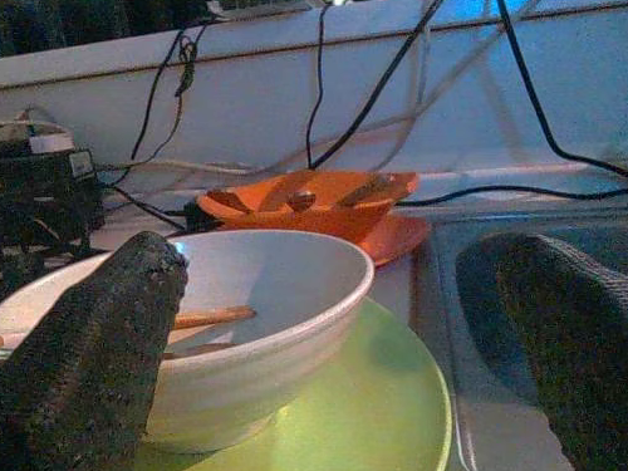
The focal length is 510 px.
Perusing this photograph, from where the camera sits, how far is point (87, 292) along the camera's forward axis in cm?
7.5

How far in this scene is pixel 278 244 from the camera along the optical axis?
28.8 centimetres

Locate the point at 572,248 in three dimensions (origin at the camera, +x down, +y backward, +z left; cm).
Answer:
(0.2, -8.8, -4.4)

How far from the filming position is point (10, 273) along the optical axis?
433mm

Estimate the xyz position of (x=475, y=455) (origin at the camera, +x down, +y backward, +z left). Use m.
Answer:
(0.087, -0.205, -0.064)

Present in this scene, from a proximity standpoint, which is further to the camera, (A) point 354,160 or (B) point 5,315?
(A) point 354,160

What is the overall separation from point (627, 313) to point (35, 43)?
806mm

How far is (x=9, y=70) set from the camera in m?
0.646

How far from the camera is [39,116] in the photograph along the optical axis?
67.2 centimetres

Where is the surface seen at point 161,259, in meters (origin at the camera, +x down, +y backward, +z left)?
(0.004, -0.093, 0.028)

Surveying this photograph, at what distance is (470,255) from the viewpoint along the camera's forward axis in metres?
0.448

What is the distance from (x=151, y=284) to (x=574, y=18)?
1.816 ft

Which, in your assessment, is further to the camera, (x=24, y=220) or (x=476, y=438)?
(x=24, y=220)

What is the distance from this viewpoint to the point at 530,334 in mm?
91

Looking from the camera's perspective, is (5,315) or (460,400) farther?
(460,400)

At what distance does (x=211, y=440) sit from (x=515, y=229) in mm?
374

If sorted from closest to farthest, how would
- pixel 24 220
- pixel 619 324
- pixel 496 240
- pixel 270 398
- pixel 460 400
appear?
pixel 619 324, pixel 270 398, pixel 460 400, pixel 496 240, pixel 24 220

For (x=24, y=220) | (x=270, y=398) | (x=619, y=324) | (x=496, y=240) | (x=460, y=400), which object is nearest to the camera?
(x=619, y=324)

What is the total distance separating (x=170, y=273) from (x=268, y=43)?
0.517 metres

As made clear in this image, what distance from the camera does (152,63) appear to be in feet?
1.967

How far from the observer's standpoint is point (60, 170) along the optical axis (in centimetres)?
59.0

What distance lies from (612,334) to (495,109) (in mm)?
520

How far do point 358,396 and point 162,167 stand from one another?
488 millimetres
